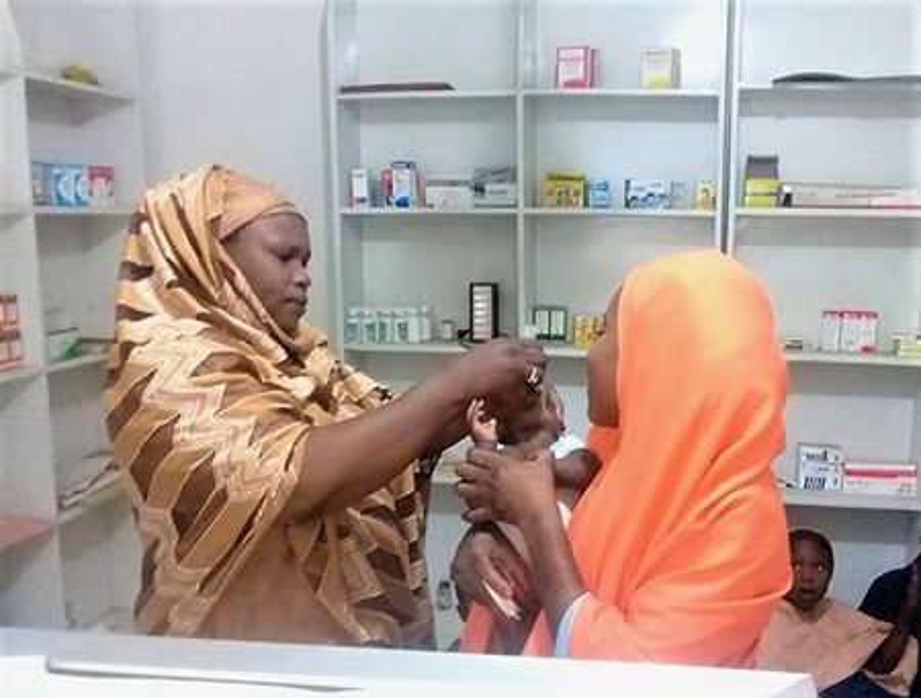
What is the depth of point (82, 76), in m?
2.100
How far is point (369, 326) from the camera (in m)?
2.236
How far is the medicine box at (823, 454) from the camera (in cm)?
217.0
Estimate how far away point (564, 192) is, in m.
2.154
